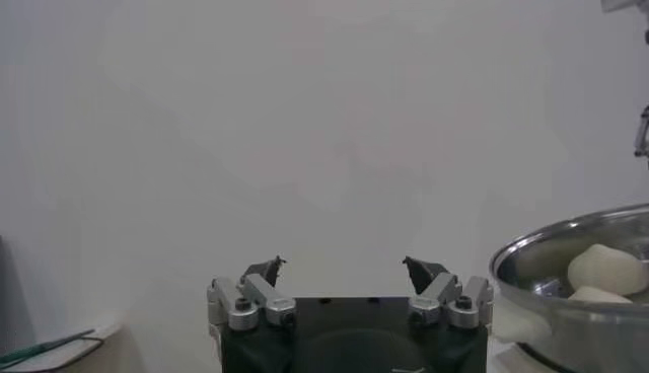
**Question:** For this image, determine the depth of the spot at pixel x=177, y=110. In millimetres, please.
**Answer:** roughly 644 millimetres

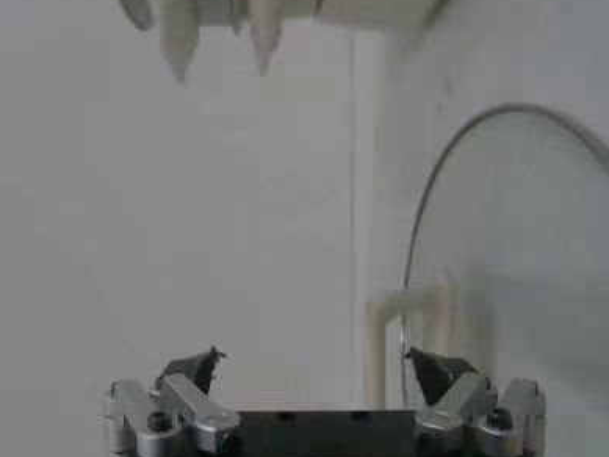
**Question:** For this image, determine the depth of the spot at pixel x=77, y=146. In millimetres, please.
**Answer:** roughly 607 millimetres

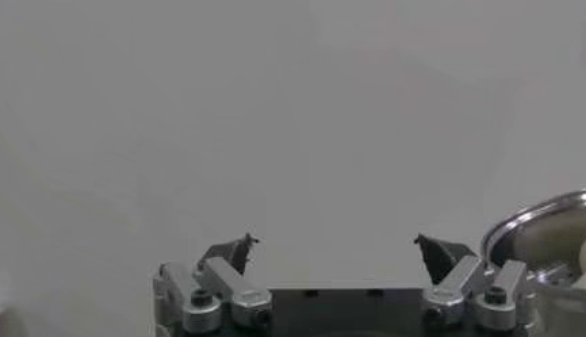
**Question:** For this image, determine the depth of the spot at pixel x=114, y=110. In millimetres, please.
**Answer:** roughly 664 millimetres

